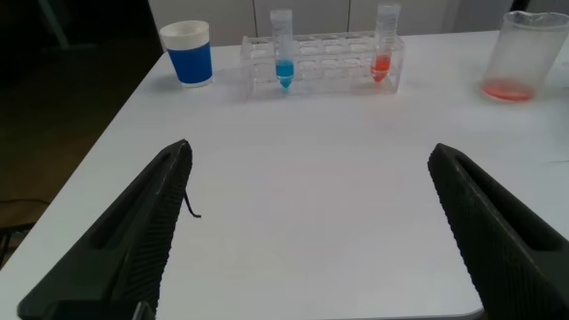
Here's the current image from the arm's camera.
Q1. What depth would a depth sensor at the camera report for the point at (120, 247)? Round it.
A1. 3 inches

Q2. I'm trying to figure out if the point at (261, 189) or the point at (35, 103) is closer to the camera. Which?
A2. The point at (261, 189)

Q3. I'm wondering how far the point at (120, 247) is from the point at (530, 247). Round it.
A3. 4 inches

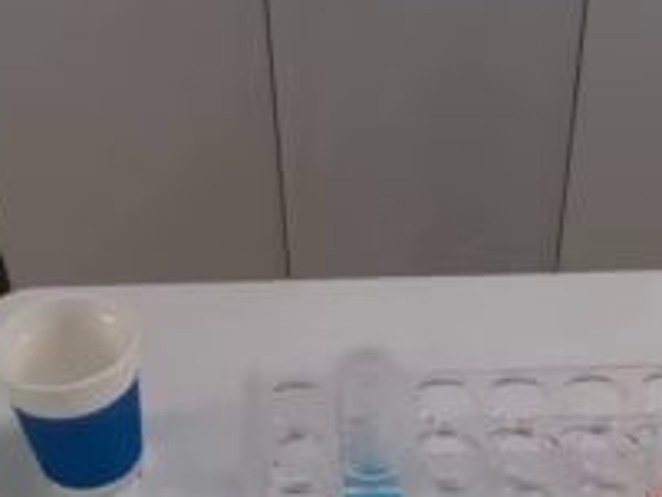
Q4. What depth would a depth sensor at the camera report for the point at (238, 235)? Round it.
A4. 61 inches

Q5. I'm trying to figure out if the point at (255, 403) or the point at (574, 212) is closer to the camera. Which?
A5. The point at (255, 403)

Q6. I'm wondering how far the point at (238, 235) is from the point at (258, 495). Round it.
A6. 42 inches

